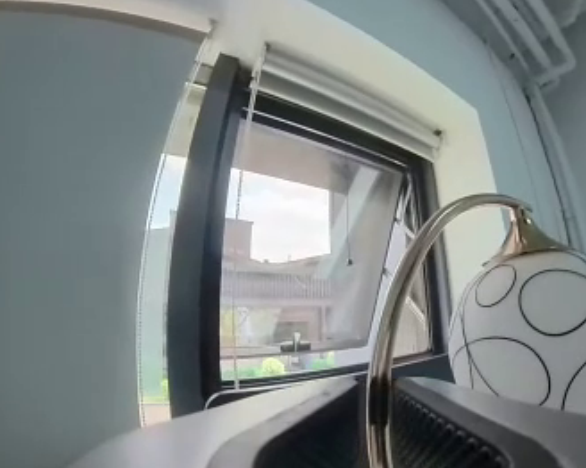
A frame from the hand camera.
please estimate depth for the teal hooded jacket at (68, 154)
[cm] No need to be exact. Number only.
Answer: not visible
What depth would a depth sensor at the camera report for the stem at (381, 384) in cm? No need to be exact. Number only.
Answer: 9
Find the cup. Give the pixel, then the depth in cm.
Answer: no cup visible
